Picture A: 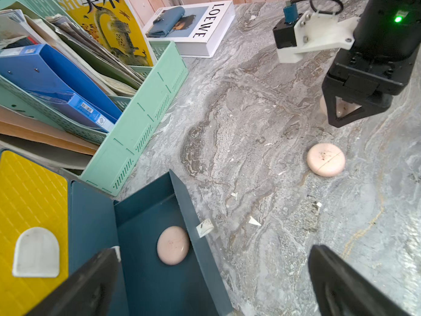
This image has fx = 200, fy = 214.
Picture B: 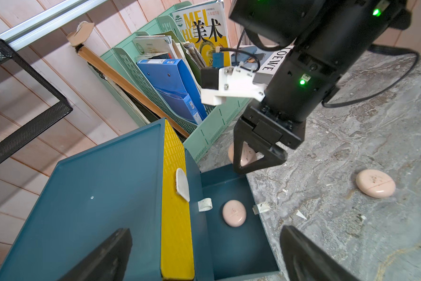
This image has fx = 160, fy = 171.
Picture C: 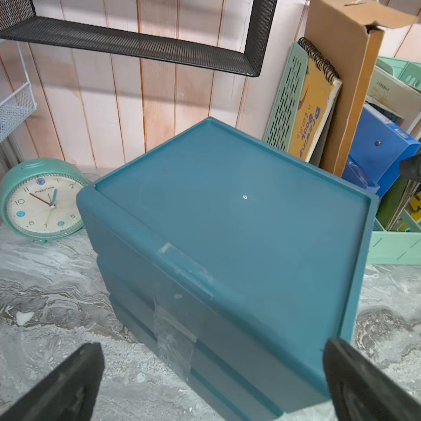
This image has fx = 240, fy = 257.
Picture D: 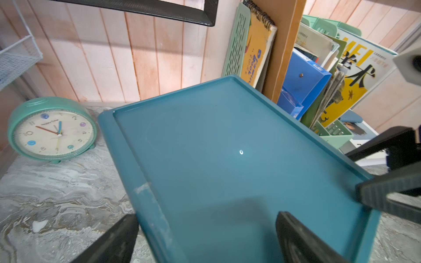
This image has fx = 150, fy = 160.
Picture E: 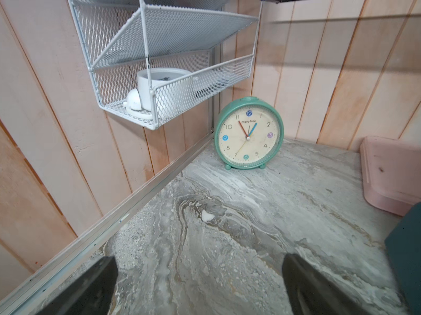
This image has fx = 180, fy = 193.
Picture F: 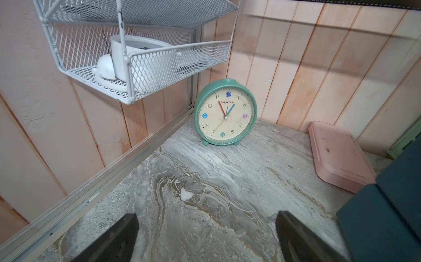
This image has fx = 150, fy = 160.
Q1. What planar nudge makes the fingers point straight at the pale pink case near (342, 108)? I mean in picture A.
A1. 16.7 cm to the right, 0.2 cm up

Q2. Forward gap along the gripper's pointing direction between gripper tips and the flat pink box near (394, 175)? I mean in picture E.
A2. 17.1 cm

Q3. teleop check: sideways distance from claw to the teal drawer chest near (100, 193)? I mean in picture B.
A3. 12.6 cm to the left

